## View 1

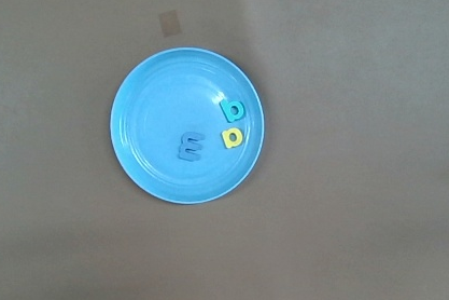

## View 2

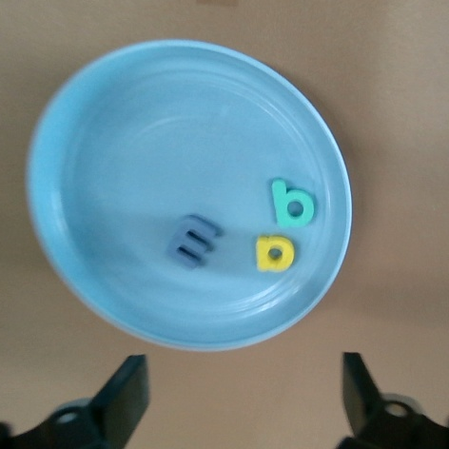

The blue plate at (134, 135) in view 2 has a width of 19.6 centimeters.
